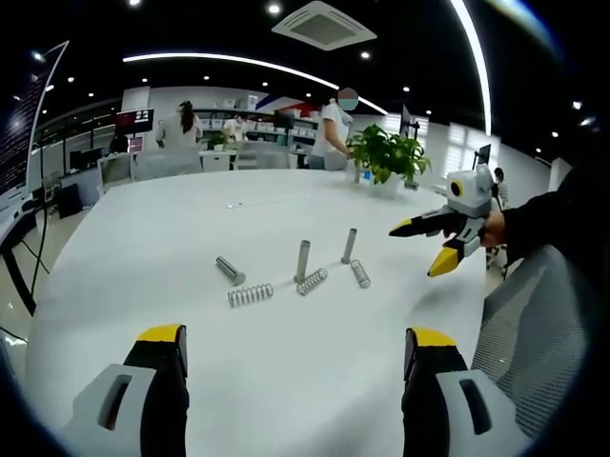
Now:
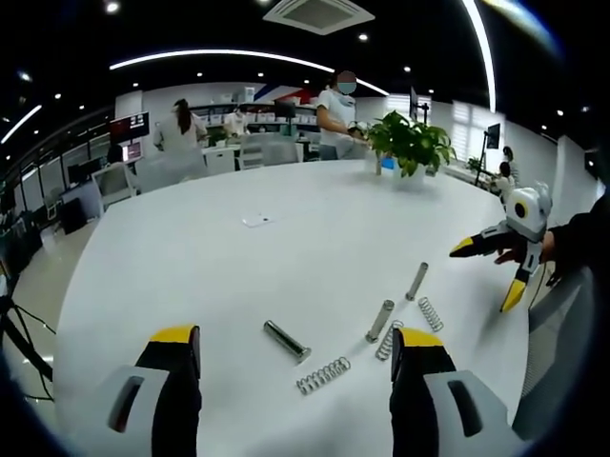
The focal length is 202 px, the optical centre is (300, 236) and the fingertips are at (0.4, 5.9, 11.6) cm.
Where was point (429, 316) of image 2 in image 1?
[358, 274]
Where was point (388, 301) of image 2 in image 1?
[306, 241]
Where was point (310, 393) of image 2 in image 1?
[237, 306]
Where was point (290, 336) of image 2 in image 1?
[232, 265]
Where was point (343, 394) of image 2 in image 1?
[264, 312]
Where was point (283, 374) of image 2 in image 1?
[221, 292]
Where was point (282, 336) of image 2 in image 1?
[225, 265]
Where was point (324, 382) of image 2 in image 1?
[249, 301]
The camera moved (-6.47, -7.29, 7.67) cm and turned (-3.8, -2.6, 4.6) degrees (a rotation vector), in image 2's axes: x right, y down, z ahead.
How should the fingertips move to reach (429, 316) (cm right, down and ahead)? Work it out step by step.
In image 1: (358, 274)
Lens distortion: too large to triangulate
Estimated depth ≈ 20.6 cm
Right of the camera ≈ 16.6 cm
Down from the camera ≈ 10.3 cm
Offset = (right, down, depth) − fingertips = (16.6, 10.3, 20.6) − (0.4, 5.9, 11.6) = (16.2, 4.4, 9.0) cm
Between the fingers? no
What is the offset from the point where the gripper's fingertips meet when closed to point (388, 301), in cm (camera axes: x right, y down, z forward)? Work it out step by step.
In image 1: (306, 241)
Lens distortion: too large to triangulate
Estimated depth ≈ 16.9 cm
Right of the camera ≈ 8.2 cm
Down from the camera ≈ 6.1 cm
Offset = (right, down, depth) − fingertips = (8.2, 6.1, 16.9) − (0.4, 5.9, 11.6) = (7.8, 0.2, 5.3) cm
Between the fingers? no
